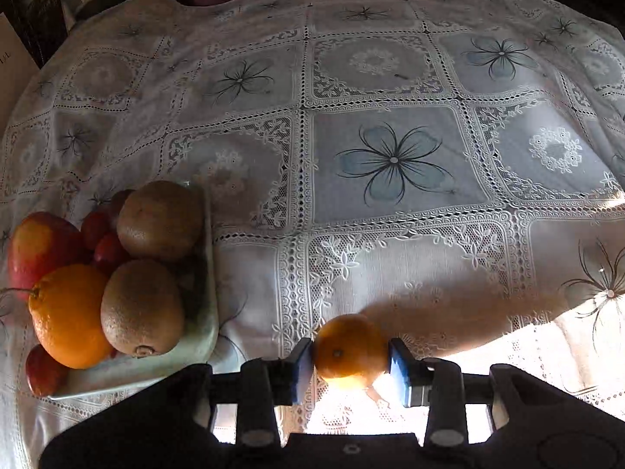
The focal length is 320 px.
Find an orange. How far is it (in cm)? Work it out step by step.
Location: (349, 349)
Opposite edges: (346, 314), (353, 388)
Span in pixels = sqrt((353 - 346)^2 + (388 - 314)^2) = 74 px
Real span: about 3.2 cm
Depth = focal length * real span / span in pixels = 320 * 3.2 / 74 = 13.8 cm
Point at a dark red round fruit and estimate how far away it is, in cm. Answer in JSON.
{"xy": [97, 224], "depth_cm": 18.5}
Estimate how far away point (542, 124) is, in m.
0.215
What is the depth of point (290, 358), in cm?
11.2
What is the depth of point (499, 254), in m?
0.174
